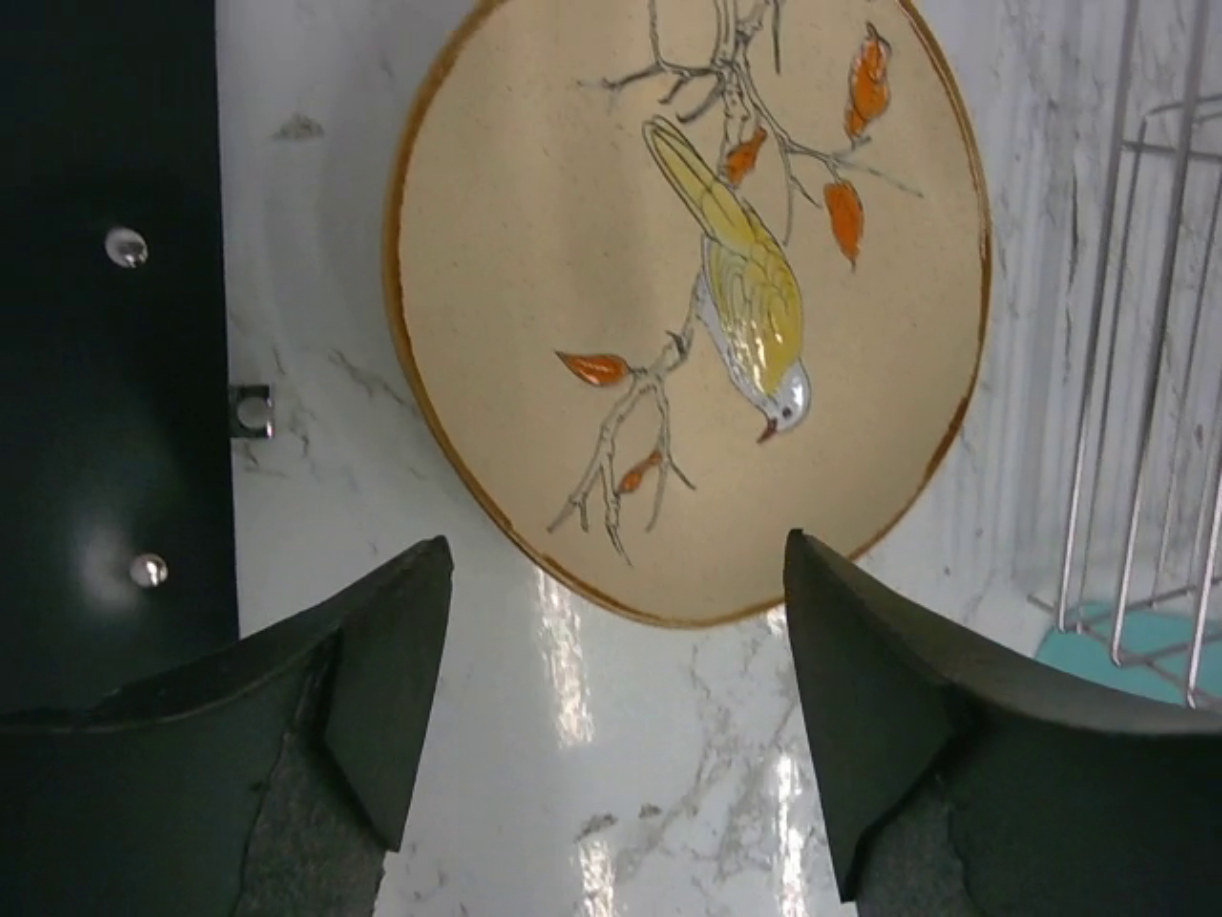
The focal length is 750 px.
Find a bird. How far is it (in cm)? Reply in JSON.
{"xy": [749, 297], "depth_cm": 23.3}
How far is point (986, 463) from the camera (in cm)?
31.0
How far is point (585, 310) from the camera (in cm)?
21.1
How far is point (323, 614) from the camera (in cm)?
10.3
